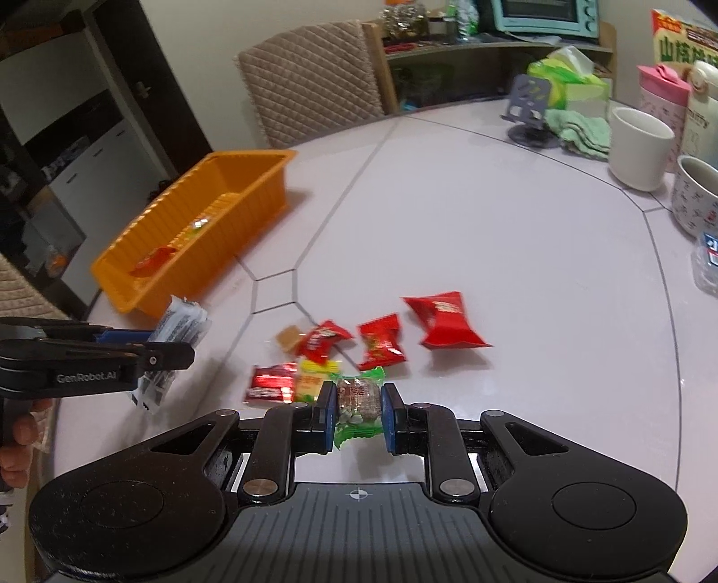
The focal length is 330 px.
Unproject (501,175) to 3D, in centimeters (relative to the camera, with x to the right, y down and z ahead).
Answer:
(17.2, -16.2, 35.5)

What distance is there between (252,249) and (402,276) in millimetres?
190

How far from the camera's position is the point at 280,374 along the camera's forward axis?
9.63 inches

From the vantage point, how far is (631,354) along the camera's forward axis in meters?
0.19

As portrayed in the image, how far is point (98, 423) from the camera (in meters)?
0.28

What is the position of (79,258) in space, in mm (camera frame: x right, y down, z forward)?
(-1822, -336, 1613)

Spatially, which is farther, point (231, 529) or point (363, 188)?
point (363, 188)

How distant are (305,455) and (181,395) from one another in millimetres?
144

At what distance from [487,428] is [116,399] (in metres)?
0.38

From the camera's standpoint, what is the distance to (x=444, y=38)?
0.76m

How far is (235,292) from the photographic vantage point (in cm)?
34.2

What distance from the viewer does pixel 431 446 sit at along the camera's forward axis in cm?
7.3

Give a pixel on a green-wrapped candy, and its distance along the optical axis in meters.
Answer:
(359, 395), 0.132 meters

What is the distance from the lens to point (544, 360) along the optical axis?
0.698 feet

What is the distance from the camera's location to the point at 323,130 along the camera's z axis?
1.04m

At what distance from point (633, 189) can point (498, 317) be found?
11.00 inches

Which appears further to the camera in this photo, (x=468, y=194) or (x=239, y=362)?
(x=468, y=194)

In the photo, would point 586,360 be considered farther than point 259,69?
No
